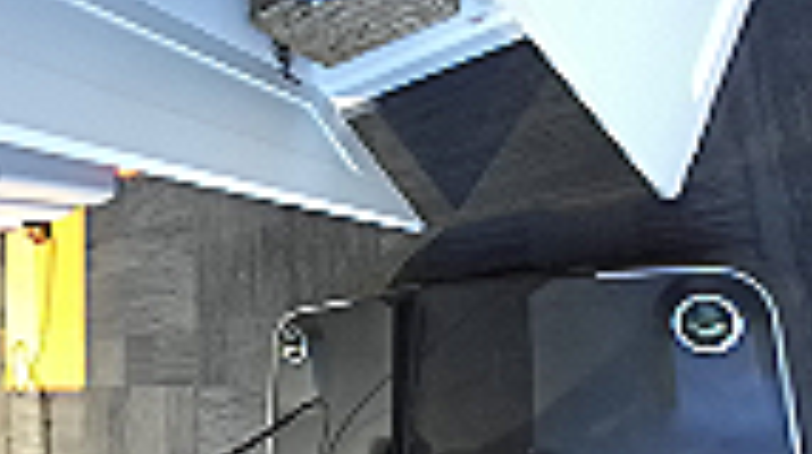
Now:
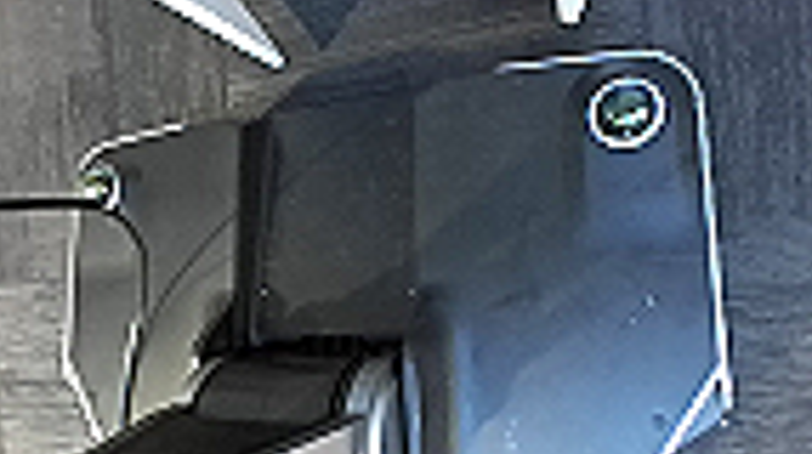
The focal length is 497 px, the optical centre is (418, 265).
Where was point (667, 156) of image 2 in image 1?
[747, 361]
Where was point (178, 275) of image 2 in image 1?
[348, 419]
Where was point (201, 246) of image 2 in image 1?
[366, 399]
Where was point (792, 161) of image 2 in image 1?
out of view
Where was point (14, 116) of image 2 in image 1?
[220, 258]
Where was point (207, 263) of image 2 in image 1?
[370, 413]
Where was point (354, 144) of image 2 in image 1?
[482, 319]
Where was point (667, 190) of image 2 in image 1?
[749, 391]
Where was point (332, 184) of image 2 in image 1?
[465, 351]
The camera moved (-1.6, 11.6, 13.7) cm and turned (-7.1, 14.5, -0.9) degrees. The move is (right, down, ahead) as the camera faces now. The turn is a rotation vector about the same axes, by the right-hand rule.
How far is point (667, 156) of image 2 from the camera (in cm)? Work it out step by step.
In image 1: (747, 361)
Lens distortion: small
Corrected for the turn = (747, 361) rotated by (7.1, -14.5, 0.9) degrees = (585, 294)
Disparity in y = 294 - 156 = 138 px
Pixels from centre = 294 - 265 = 29 px
Depth = (focal length * move down - pixels from centre * move ahead) / disparity = (497 * 11.6 - 29 * 13.7) / 138 = (5765.2 - 397.3) / 138 = 5367.9 / 138 = 38.9 cm
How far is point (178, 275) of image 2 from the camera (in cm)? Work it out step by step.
In image 1: (348, 419)
Lens distortion: small
Corrected for the turn = (348, 419) rotated by (7.1, -14.5, 0.9) degrees = (214, 360)
Disparity in y = 360 - 275 = 85 px
Pixels from centre = 360 - 265 = 95 px
Depth = (focal length * move down - pixels from centre * move ahead) / disparity = (497 * 11.6 - 95 * 13.7) / 85 = (5765.2 - 1301.5) / 85 = 4463.7 / 85 = 52.5 cm
